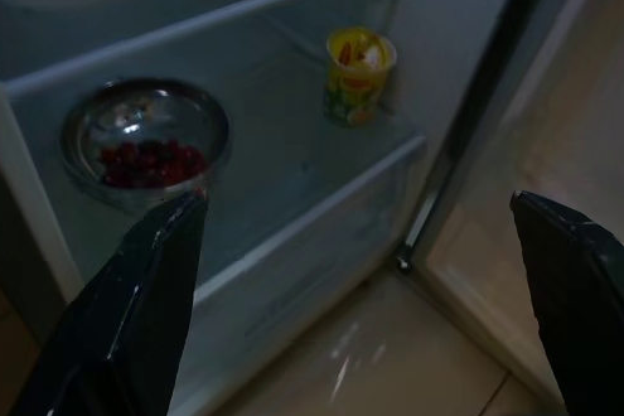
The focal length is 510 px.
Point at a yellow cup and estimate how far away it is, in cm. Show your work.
Location: (357, 75)
Edge pixels: (332, 116), (370, 32)
Size in the image = √((370 − 332)² + (116 − 32)²) = 92 px
Physical size ≈ 11.3 cm
Depth = focal length × physical size / size in the image = 510 × 11.3 / 92 = 62.6 cm
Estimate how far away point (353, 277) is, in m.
0.768
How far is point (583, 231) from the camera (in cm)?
8.5
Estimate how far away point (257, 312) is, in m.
0.643
